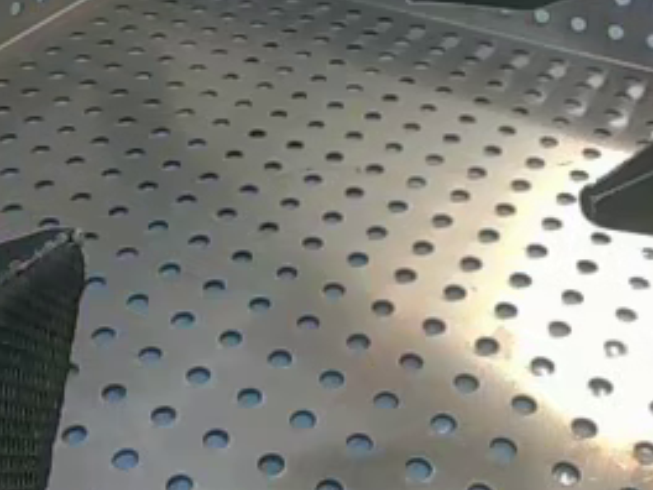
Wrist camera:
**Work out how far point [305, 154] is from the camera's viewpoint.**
It's 330 millimetres away.

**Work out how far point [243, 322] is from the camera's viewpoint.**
It's 268 millimetres away.

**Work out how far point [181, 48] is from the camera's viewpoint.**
It's 391 millimetres away.

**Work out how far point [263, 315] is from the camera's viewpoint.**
It's 271 millimetres away.

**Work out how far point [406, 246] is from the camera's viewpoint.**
It's 294 millimetres away.

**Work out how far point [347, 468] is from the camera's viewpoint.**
It's 231 millimetres away.

